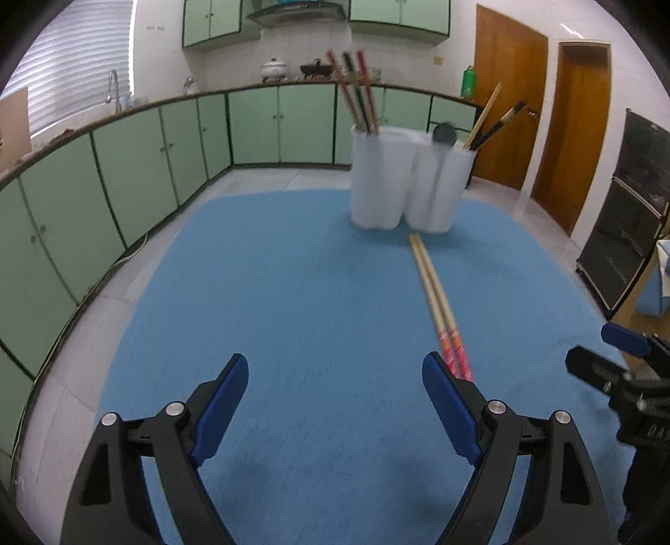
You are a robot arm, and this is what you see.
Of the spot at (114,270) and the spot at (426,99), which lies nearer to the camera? the spot at (114,270)
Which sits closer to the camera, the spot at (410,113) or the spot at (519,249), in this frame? the spot at (519,249)
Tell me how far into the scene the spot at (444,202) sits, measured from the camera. around 290 mm
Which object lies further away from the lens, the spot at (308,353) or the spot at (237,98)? the spot at (237,98)
